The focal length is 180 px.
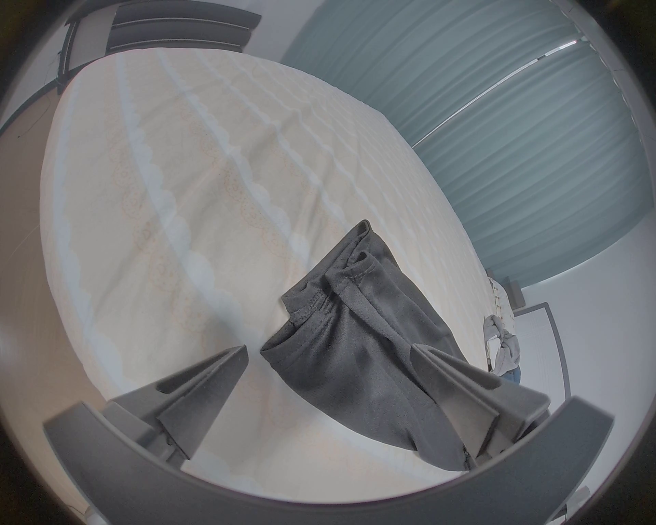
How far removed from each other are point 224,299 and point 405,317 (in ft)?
0.596

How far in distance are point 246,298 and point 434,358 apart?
0.111 meters

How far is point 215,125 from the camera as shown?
135 millimetres

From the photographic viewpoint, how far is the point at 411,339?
18.4 cm

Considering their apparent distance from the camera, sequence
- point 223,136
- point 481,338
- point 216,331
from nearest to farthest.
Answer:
point 216,331
point 223,136
point 481,338

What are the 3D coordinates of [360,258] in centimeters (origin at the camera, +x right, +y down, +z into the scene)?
(3.2, -0.4, 17.4)

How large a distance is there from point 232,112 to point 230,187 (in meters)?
0.126

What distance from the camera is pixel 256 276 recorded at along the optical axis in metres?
0.117

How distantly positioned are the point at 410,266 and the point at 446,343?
132 mm

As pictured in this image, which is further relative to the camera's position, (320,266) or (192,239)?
(320,266)

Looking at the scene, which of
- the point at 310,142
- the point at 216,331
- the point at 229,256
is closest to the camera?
the point at 216,331

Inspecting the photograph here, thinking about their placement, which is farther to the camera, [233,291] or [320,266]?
[320,266]

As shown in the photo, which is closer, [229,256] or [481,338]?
[229,256]

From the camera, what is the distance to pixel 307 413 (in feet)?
0.323

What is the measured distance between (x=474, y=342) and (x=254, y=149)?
60.4cm

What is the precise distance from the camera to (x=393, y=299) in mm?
183

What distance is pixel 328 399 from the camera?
0.360 ft

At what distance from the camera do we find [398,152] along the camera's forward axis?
22.73 inches

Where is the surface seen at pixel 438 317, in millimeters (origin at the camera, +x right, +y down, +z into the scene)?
(169, 82, 236)

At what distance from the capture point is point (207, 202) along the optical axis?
0.109 meters

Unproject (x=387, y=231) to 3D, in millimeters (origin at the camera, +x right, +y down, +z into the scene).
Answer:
(89, -46, 254)

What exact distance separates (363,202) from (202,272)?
217mm

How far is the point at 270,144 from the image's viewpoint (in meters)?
0.173
